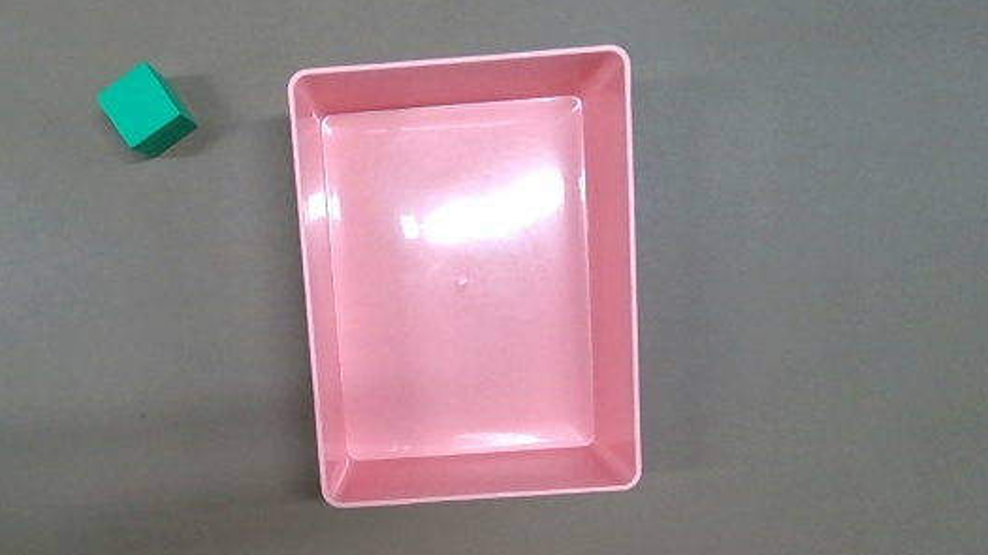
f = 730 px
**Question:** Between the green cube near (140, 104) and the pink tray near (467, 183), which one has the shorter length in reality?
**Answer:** the green cube

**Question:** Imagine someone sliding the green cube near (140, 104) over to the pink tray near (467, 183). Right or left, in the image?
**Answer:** right

